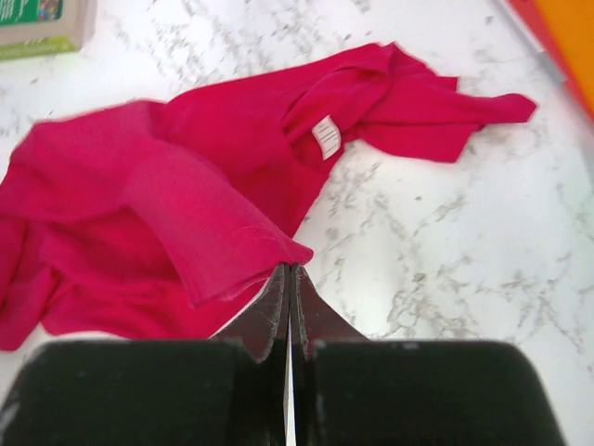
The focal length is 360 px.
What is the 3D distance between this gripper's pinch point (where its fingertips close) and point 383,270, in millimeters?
231

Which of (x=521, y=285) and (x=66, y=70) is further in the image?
(x=66, y=70)

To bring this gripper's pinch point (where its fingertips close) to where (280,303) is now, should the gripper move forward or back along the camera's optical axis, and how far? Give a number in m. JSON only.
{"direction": "back", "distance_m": 0.046}

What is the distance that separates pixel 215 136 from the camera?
1.300 ft

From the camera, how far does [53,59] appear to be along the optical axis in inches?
19.24

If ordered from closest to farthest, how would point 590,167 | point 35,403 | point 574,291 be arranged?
1. point 35,403
2. point 574,291
3. point 590,167

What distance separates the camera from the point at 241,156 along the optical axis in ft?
1.283

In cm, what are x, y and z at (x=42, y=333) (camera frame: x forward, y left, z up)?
(38.0, 26.8, -11.6)

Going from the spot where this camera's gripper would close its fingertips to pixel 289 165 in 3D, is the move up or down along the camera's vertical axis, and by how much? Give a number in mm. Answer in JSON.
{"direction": "up", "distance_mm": 82}

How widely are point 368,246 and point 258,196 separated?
124 millimetres

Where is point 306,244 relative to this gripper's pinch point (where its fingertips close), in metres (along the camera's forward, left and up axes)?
(0.227, -0.014, -0.001)

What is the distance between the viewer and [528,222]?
1.173 ft

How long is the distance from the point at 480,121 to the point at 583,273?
176mm

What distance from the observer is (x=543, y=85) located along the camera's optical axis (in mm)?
397

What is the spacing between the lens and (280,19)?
46.4 cm

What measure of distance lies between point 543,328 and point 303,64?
0.379 m

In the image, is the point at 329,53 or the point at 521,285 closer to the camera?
the point at 521,285

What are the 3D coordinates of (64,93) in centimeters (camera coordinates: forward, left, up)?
(47.0, 30.2, 17.1)

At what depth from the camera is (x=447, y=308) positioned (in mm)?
343

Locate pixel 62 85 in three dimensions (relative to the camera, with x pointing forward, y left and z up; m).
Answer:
(0.474, 0.307, 0.182)

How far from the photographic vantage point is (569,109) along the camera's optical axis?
38.6 centimetres

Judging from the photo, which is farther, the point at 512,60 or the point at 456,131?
the point at 512,60

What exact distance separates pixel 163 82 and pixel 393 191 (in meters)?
0.315

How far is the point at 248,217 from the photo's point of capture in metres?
0.237

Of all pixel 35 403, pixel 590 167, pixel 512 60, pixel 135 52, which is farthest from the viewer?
pixel 135 52

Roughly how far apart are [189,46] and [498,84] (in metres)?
0.379

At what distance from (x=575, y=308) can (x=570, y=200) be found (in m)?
0.106
